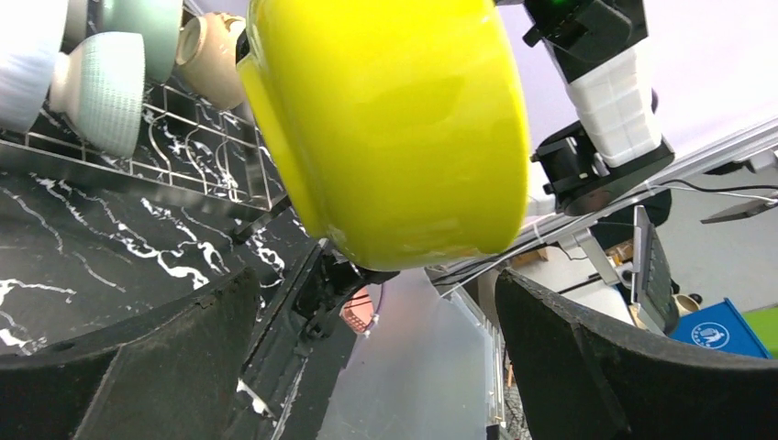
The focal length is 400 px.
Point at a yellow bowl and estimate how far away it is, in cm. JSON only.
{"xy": [379, 78], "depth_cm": 8.0}
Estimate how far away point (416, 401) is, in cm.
63.7
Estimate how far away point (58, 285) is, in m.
0.324
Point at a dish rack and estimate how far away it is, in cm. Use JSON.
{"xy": [195, 169], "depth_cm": 49.6}
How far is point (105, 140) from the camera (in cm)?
33.2
